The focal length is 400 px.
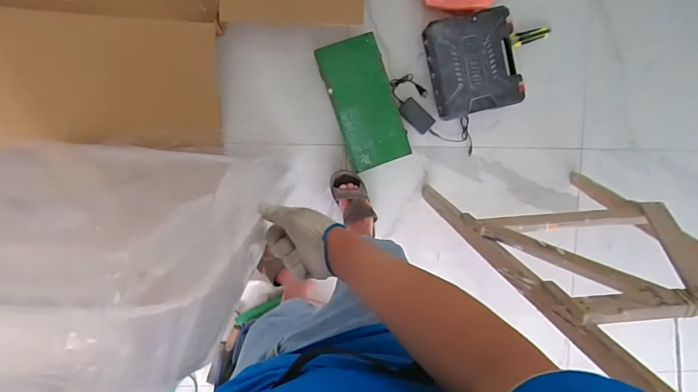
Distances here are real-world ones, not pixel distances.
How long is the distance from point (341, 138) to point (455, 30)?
0.488m

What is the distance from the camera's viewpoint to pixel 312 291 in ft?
3.949

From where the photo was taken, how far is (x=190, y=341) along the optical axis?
26.0 cm

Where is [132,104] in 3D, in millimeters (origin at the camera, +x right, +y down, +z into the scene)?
(-660, -279, 1216)

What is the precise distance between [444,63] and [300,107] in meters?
0.466

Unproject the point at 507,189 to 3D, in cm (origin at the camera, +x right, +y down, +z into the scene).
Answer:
(55.7, -2.2, 140.1)

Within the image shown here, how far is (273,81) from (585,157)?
49.07 inches

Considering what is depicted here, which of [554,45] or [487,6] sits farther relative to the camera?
[554,45]

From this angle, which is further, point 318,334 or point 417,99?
point 417,99

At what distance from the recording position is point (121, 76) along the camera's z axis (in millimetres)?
1185

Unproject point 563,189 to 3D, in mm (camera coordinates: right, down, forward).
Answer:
(785, -23, 1456)

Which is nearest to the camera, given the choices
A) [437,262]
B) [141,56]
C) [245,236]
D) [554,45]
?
[245,236]

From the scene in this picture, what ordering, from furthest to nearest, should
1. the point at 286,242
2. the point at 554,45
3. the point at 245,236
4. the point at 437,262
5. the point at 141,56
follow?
the point at 554,45
the point at 437,262
the point at 141,56
the point at 286,242
the point at 245,236

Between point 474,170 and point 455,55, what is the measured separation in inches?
15.57

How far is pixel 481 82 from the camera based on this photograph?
4.143 feet

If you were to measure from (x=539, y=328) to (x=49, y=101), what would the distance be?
1740mm

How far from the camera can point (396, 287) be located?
0.411m

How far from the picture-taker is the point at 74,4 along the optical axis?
1.177m

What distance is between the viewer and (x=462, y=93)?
127.6 cm

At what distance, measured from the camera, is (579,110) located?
4.821 feet

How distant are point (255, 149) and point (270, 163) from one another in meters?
0.146

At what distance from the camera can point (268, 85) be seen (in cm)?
123.1

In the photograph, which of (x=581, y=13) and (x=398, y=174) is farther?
(x=581, y=13)
